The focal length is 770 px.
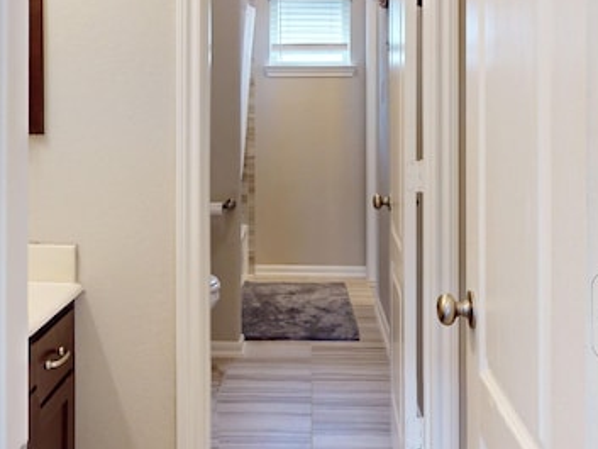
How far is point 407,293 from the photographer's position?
2.25 m

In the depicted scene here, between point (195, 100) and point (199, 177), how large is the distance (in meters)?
0.20

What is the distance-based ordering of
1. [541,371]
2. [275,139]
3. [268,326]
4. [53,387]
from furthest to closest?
1. [275,139]
2. [268,326]
3. [53,387]
4. [541,371]

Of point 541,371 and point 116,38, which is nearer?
point 541,371

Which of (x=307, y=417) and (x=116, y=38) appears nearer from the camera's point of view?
(x=116, y=38)

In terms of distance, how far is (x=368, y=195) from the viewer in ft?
21.0

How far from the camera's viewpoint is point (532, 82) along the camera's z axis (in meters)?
0.90

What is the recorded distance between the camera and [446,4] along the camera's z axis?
1917 mm

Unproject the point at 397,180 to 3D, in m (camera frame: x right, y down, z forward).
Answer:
(0.34, -0.15, 2.72)

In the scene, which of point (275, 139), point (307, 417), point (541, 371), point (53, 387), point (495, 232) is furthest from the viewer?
point (275, 139)

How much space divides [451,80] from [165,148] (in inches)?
30.2

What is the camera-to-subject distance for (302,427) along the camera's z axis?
10.8ft

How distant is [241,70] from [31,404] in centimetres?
291

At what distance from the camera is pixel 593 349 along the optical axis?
0.72 metres

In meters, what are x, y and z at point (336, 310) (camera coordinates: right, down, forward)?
(0.25, 0.60, 5.38)

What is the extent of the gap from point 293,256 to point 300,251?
0.08 metres

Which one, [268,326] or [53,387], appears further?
[268,326]

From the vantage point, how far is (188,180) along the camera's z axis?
203cm

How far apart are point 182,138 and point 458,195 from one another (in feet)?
2.39

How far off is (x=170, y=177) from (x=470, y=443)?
1.12 m

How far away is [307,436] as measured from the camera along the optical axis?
320cm

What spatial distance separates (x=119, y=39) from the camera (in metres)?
2.05

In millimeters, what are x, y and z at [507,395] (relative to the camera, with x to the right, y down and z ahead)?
(275, 227, 1044)
